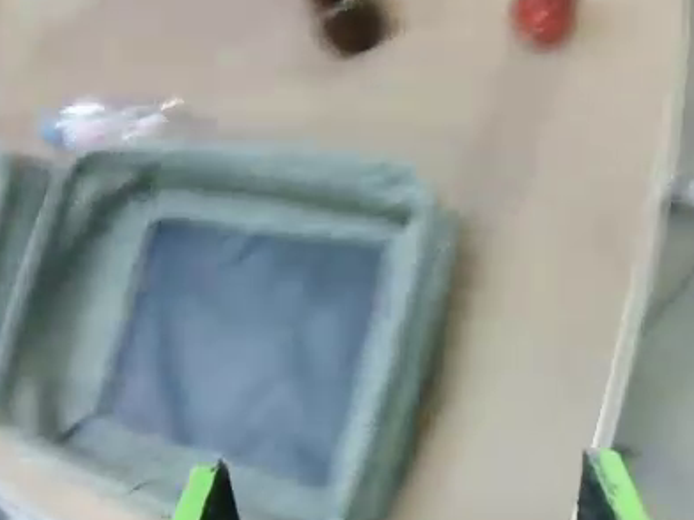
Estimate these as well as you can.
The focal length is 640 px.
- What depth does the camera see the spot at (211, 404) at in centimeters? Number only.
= 43.1
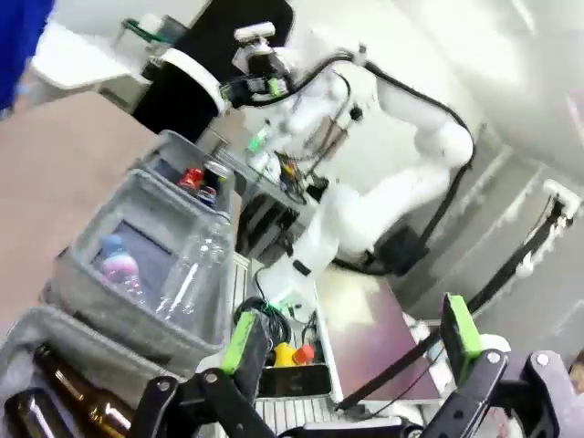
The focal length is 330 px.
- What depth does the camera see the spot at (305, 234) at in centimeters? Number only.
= 90.6
